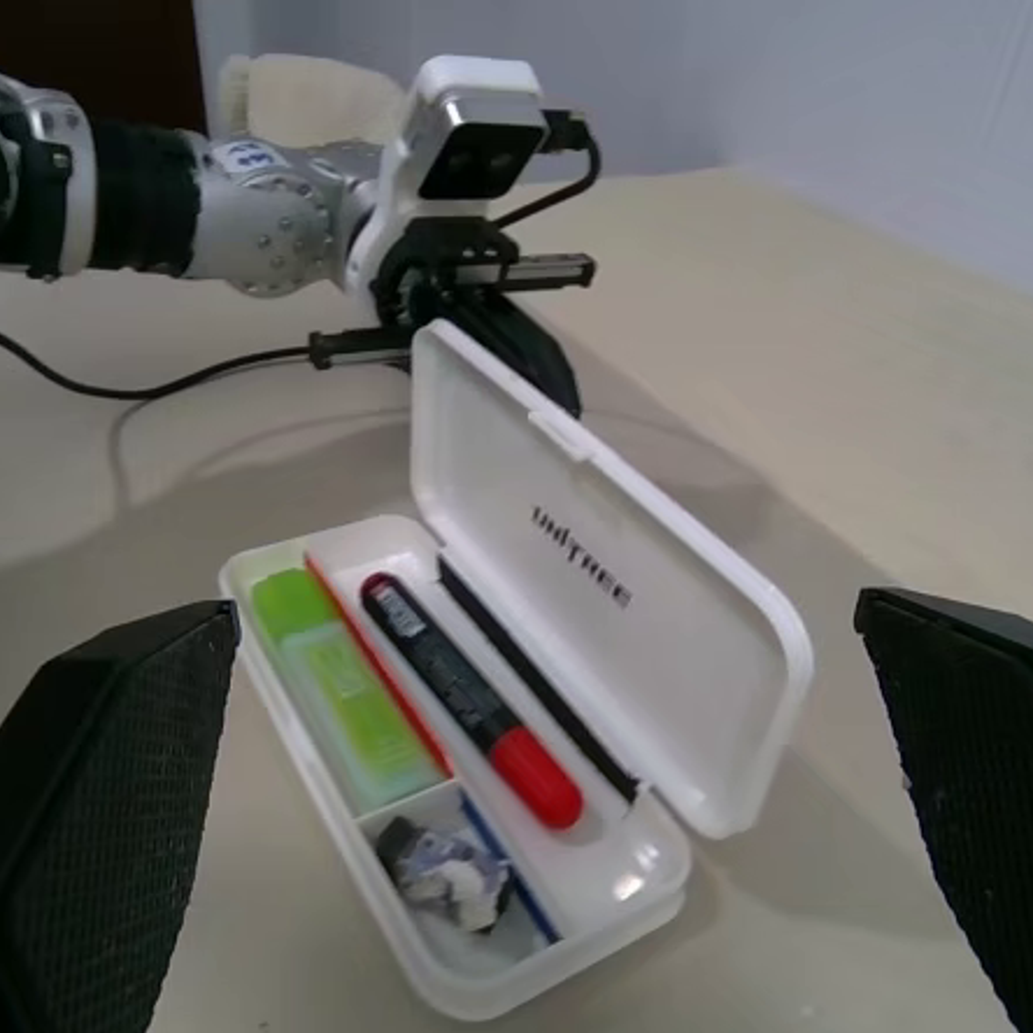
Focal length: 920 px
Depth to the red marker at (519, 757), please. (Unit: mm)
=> That's 280 millimeters.
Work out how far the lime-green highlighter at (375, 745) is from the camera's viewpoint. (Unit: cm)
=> That's 28.1 centimeters.
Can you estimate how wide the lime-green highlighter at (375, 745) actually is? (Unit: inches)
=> About 1.0 inches.
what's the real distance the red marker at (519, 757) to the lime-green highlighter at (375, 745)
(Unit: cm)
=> Straight line: 4.4 centimeters.
